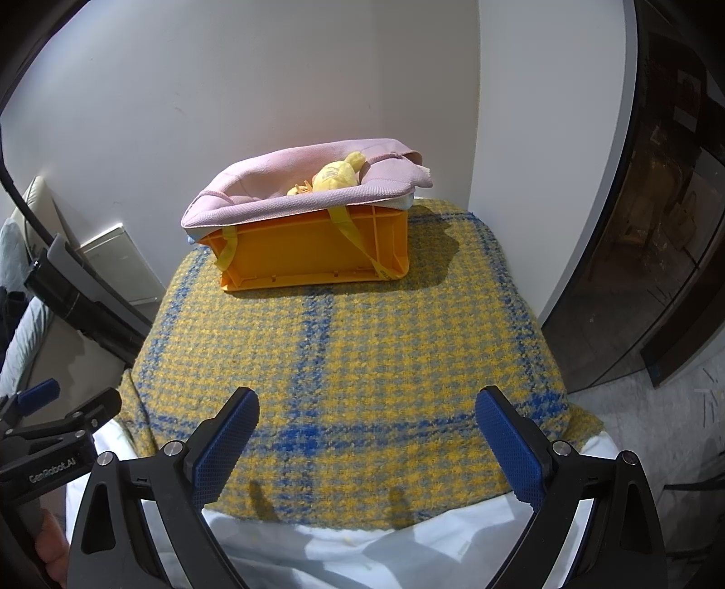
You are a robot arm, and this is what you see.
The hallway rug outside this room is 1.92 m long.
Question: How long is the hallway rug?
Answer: The hallway rug is 1.92 m long.

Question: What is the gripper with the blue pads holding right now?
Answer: It isn't holding anything; its jaws are open and empty.

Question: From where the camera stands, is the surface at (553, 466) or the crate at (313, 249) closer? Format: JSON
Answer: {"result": "surface at (553, 466)"}

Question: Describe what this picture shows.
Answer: Open gripper jaws with blue pads face a checked woolly cloth, on which an orange crate with a pink fabric lining holds a soft yellow toy, with a pale wall behind.

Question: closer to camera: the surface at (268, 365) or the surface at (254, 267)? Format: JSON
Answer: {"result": "surface at (268, 365)"}

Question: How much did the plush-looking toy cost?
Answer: The photo can't show what it cost.

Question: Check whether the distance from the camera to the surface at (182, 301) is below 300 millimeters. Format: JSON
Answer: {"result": false}

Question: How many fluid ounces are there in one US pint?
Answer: 16 US fluid ounces

